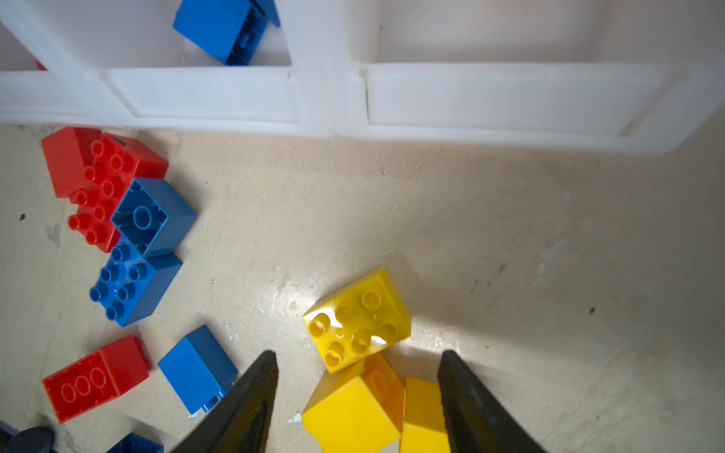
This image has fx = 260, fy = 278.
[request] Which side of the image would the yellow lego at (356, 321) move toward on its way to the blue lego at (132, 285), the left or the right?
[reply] Left.
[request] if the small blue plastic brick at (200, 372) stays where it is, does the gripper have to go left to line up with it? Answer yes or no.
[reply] Yes.
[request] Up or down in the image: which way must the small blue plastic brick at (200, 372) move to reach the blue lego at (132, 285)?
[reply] Up.
